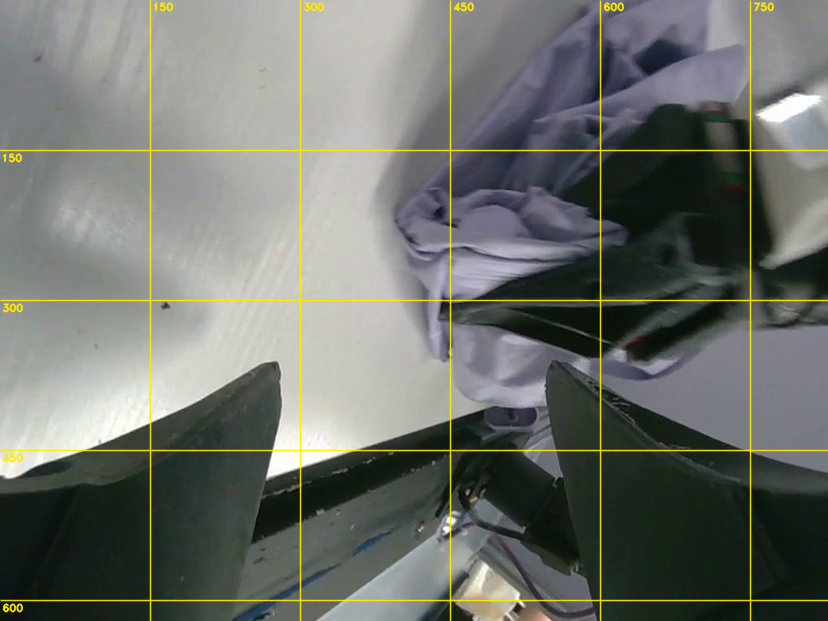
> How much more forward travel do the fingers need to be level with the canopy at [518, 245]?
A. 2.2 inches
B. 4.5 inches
A
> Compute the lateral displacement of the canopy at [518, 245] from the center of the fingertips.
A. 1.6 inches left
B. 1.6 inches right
B
